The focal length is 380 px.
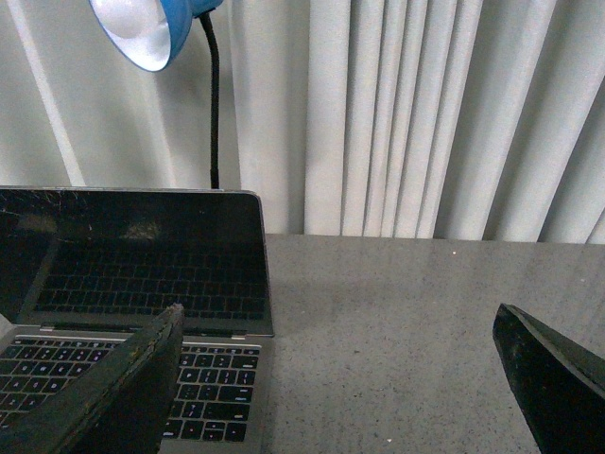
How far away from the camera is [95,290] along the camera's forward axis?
0.384 meters

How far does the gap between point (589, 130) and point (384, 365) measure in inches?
17.50

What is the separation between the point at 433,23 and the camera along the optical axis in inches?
17.48

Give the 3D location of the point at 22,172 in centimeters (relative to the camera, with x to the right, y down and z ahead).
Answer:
(-45.4, -9.5, 60.3)

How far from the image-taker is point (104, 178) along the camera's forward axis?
60.2 centimetres

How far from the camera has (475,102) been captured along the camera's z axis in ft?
1.730

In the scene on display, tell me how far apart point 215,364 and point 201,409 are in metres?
0.051

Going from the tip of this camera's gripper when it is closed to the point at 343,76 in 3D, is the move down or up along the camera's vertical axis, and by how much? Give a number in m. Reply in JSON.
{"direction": "up", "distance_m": 0.220}

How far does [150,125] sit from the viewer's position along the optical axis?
1.893ft

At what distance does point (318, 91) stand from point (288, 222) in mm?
227

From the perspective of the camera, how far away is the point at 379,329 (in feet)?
1.464

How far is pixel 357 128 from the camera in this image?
1.701 ft

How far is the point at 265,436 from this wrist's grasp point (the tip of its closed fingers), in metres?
0.285

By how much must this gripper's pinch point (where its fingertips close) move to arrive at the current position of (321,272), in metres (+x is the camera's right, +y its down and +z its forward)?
(0.019, 0.036, 0.438)

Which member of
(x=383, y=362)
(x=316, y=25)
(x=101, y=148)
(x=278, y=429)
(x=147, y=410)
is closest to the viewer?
(x=147, y=410)

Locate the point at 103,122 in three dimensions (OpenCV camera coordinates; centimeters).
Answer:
(-30.2, -16.5, 56.5)

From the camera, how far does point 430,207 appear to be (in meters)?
0.589

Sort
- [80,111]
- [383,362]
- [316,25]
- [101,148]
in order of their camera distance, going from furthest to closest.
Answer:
[101,148], [80,111], [316,25], [383,362]

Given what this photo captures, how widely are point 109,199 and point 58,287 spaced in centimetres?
15.3

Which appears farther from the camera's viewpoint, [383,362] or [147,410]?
[383,362]

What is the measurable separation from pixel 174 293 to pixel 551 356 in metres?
0.354

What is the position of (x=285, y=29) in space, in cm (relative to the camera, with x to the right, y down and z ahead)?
(-2.2, -25.7, 47.7)

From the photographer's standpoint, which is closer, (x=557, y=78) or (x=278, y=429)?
(x=278, y=429)

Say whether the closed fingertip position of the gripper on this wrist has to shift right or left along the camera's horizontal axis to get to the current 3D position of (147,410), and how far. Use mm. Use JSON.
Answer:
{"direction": "left", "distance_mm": 41}

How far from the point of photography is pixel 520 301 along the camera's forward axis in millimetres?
491

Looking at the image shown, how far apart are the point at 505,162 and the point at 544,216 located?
5.15 inches

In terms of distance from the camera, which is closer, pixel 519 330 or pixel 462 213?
pixel 519 330
